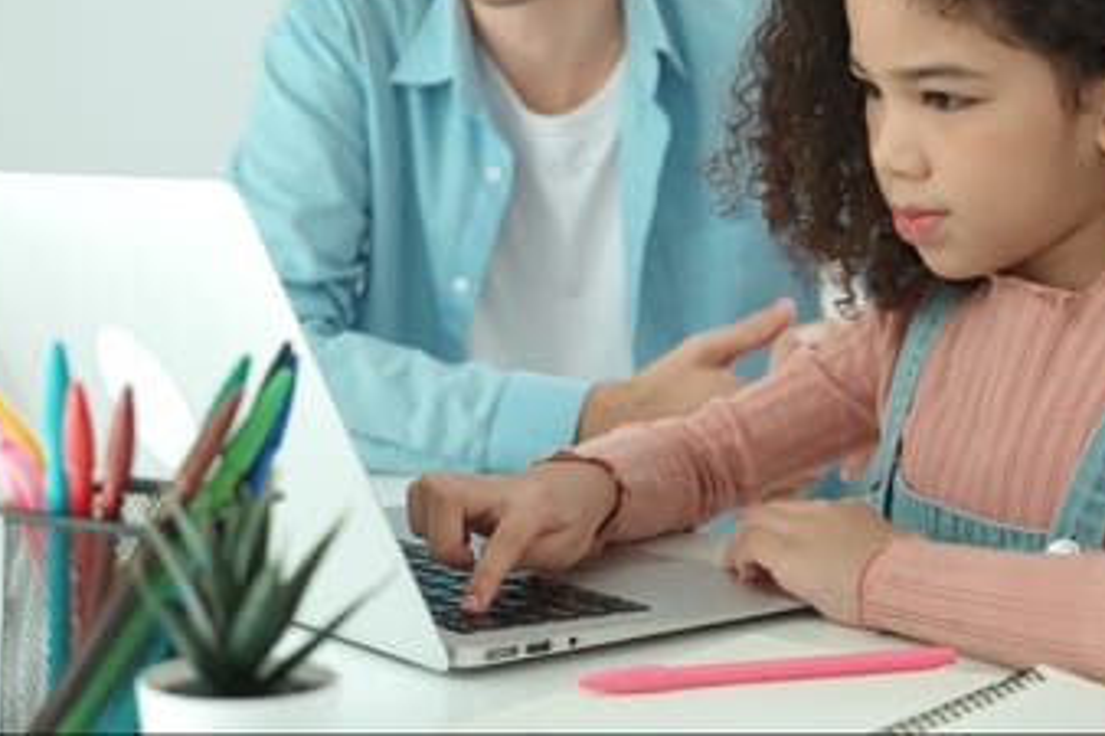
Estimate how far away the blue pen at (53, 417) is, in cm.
86.1
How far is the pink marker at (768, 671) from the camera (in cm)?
101.6
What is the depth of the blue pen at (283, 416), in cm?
84.3
